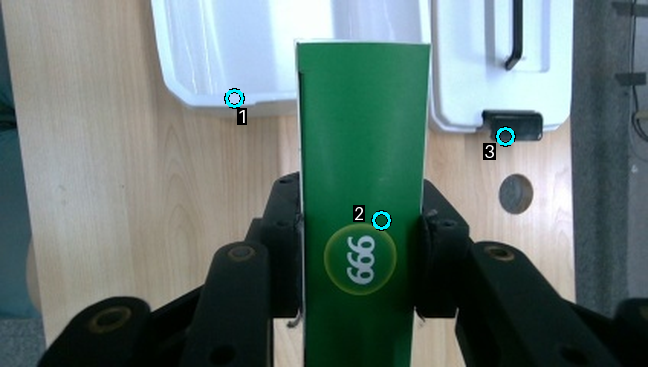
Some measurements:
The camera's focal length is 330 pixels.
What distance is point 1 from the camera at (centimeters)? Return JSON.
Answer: {"result_cm": 19.8}
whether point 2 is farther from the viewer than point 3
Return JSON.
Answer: {"result": false}
